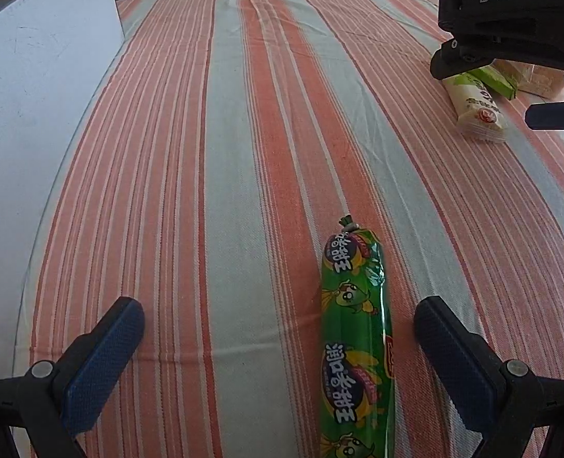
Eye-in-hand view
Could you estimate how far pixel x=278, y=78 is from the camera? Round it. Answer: ~20 cm.
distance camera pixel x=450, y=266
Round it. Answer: ~12 cm.
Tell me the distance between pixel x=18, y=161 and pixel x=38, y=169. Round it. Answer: ~2 cm.
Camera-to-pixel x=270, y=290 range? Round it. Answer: ~12 cm.
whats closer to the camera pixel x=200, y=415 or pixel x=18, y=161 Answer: Pixel x=200, y=415.
